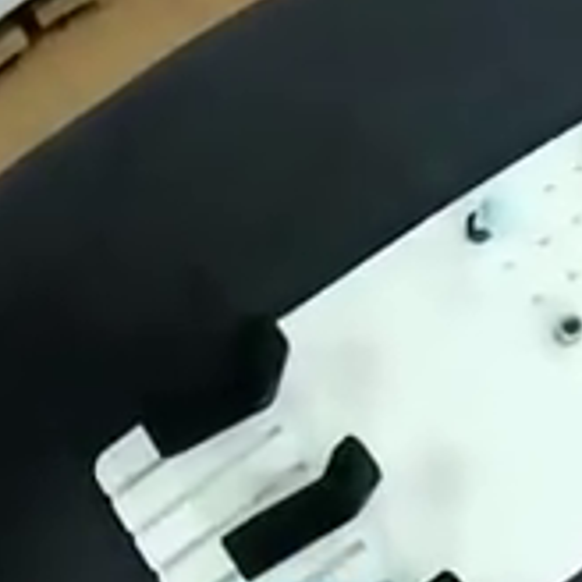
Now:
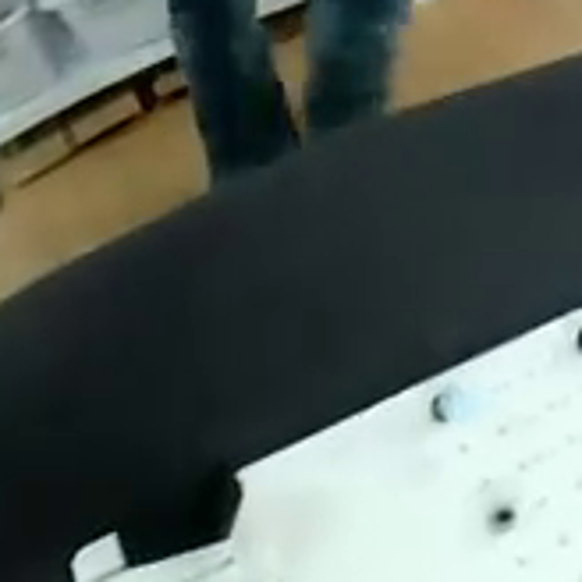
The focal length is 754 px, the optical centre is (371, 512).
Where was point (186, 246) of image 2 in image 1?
[150, 116]
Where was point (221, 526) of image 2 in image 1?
[267, 389]
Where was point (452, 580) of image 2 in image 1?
[528, 402]
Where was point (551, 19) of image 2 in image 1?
out of view
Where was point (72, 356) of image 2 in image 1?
[44, 253]
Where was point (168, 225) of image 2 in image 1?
[124, 99]
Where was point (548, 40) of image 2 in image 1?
out of view
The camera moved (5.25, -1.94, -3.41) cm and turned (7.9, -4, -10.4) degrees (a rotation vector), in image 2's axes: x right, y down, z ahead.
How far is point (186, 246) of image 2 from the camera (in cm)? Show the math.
Same point in image 1: (150, 116)
Lens distortion: too large to triangulate
Estimated depth ~ 41.7 cm
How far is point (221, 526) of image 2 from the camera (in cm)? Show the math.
Same point in image 1: (267, 389)
Lens distortion: small
Corrected for the turn = (267, 389) rotated by (-7.9, 4, 10.4) degrees = (335, 482)
Parallax in x = 335 - 221 = 114 px
Pixels from centre = 335 - 371 = -36 px
Depth = (focal length * move right - pixels from centre * move ahead) / parallax = (754 * 5.25 - (-36) * (-3.41)) / 114 = (3958.5 - 122.76) / 114 = 3835.74 / 114 = 33.6 cm
